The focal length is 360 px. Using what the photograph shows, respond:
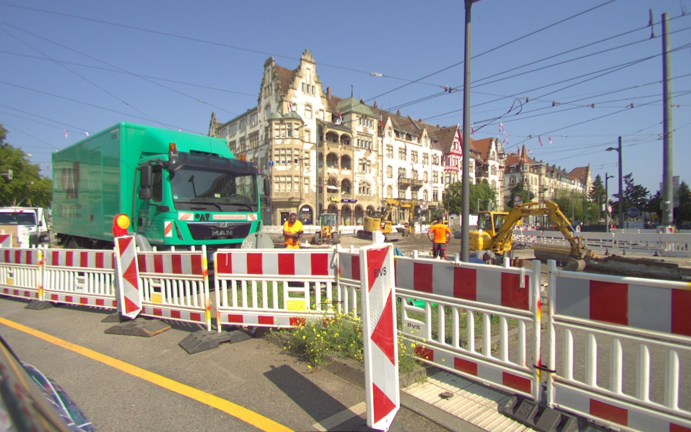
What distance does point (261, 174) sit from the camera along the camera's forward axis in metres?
8.35

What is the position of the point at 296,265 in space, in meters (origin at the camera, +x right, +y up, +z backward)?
(-1.16, -1.30, -9.45)

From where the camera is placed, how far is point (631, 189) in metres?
33.4

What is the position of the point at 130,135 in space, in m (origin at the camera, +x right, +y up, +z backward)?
(-4.48, 1.65, -7.68)

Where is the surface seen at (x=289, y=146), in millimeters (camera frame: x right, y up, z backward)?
(-6919, 9026, -48661)

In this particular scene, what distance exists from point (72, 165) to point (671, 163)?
2854 centimetres

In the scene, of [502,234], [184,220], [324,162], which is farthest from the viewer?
[324,162]

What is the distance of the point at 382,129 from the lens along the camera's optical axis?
367 centimetres

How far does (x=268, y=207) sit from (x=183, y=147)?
7.34ft

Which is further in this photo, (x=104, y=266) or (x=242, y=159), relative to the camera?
(x=242, y=159)

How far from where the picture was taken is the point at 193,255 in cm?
458

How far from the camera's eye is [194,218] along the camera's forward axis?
693 cm

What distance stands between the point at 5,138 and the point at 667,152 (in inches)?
3241

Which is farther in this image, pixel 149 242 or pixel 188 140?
pixel 188 140

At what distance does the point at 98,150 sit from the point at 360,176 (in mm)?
47629

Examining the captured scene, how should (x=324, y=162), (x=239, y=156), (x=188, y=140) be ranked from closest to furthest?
(x=188, y=140)
(x=239, y=156)
(x=324, y=162)

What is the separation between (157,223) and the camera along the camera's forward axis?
6.66 m

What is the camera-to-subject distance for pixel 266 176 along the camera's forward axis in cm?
846

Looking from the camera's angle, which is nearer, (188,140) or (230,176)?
(188,140)

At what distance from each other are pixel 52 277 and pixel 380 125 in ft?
37.6

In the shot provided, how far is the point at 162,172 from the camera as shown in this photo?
21.9 feet

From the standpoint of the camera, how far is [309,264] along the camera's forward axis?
11995 mm

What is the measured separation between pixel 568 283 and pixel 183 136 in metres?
12.5
